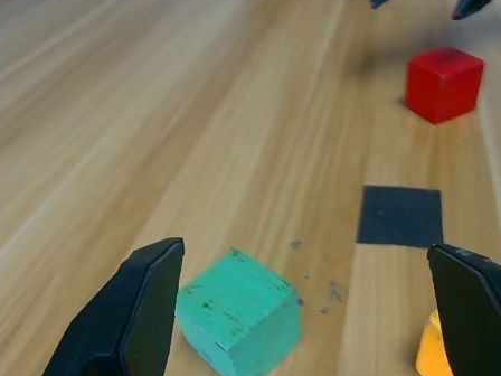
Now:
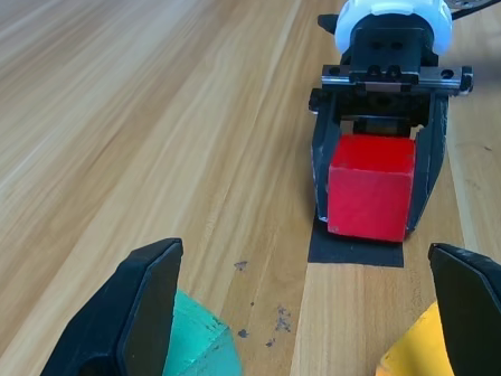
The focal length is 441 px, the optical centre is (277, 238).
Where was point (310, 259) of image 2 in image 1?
[358, 240]
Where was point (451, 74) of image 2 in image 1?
moved
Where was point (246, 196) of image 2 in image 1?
[298, 184]
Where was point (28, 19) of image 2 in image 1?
[85, 20]
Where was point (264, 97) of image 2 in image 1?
[311, 96]
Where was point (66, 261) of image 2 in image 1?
[138, 236]
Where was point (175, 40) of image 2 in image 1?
[224, 41]
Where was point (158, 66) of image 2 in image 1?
[210, 65]
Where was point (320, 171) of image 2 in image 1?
moved
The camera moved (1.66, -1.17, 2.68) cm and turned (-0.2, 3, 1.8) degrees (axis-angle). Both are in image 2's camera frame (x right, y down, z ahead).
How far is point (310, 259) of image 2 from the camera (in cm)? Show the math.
Same point in image 1: (358, 240)
Lens distortion: small
With the camera's turn undone = (358, 240) rotated by (0.2, -3, -1.8) degrees = (334, 236)
Disparity in x = 334 - 310 = 24 px
Pixels from centre = 334 - 277 = 57 px
Depth = (focal length * move right - pixels from centre * move ahead) / disparity = (441 * 1.66 - 57 * 2.68) / 24 = (732.06 - 152.76) / 24 = 579.3 / 24 = 24.1 cm
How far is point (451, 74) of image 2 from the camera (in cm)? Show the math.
Same point in image 1: it moved, so can't triangulate
Depth by eye: about 23.2 cm
